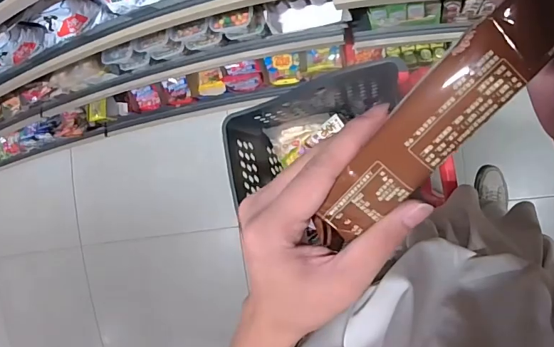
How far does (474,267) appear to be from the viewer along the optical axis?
0.34 m

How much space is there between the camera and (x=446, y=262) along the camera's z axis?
33.8cm

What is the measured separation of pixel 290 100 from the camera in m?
1.07

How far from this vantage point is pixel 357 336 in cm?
30.8

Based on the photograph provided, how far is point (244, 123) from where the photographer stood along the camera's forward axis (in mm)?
1107
